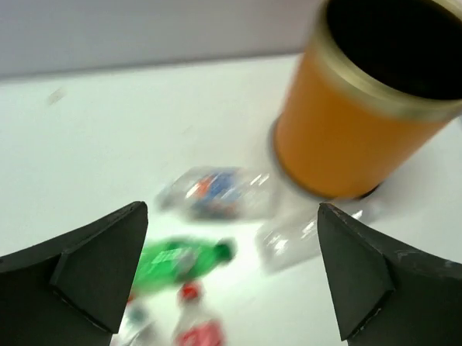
How far forward of the tool tip is the green bottle at column 168, row 261, along the tool axis? Round it. Answer: ~9 centimeters
Is the red label at column 203, row 339 inside 19 centimeters of the manipulator's finger tips? Answer: no
Does aligning the hand with the green bottle at column 168, row 261 involve moving right? Answer: no
